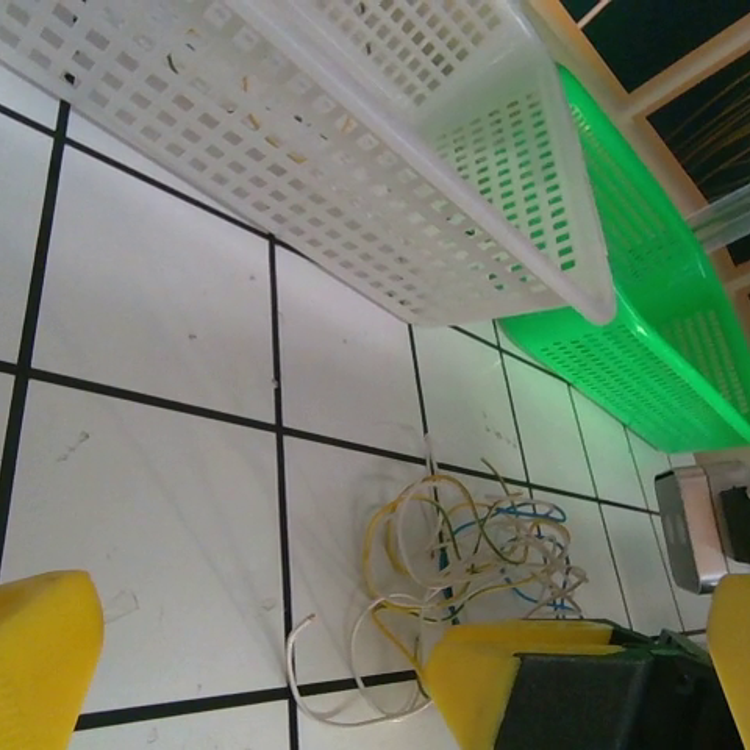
**Which is nearer to the fingertips of the gripper, the white basket near x=311, y=113 or the green basket near x=672, y=371? Answer in a sentence.**
Between the white basket near x=311, y=113 and the green basket near x=672, y=371, my fingertips are closest to the white basket.

